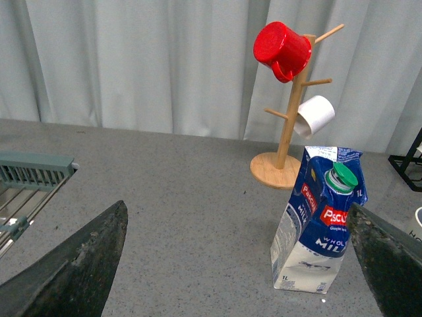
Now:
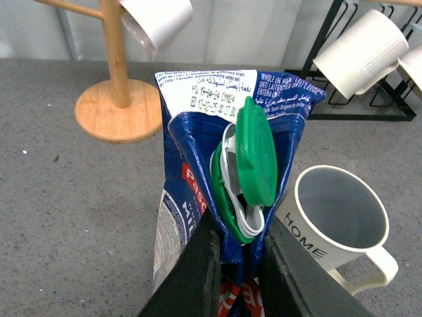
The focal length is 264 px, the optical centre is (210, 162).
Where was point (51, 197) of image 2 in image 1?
[246, 211]
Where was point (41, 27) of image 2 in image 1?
[230, 121]
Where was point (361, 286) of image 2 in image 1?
out of view
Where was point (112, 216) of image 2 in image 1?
hidden
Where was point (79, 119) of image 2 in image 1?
[254, 173]
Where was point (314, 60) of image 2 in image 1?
[418, 148]
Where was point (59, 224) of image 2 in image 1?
[254, 225]
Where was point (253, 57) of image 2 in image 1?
[363, 145]
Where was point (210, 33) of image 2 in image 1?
[333, 128]
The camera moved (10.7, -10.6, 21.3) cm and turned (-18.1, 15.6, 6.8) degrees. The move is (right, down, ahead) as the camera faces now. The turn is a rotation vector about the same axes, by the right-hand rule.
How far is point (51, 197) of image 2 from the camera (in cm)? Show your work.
Match in image 1: (246, 211)
Lens distortion: small
With the camera's turn undone = (246, 211) rotated by (18.1, -15.6, -6.8) degrees = (174, 126)
Parallax in x = 174 - 51 = 123 px
Pixels from centre = 174 - 210 = -36 px
Depth = (focal length * move right - pixels from centre * move ahead) / parallax = (264 * 10.7 - (-36) * 21.3) / 123 = (2824.8 - (-766.8)) / 123 = 3591.6 / 123 = 29.2 cm
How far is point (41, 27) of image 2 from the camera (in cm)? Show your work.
Match in image 1: (230, 121)
Lens distortion: small
With the camera's turn undone = (230, 121) rotated by (18.1, -15.6, -6.8) degrees = (144, 28)
Parallax in x = 144 - 41 = 103 px
Pixels from centre = 144 - 210 = -66 px
Depth = (focal length * move right - pixels from centre * move ahead) / parallax = (264 * 10.7 - (-66) * 21.3) / 103 = (2824.8 - (-1405.8)) / 103 = 4230.6 / 103 = 41.1 cm
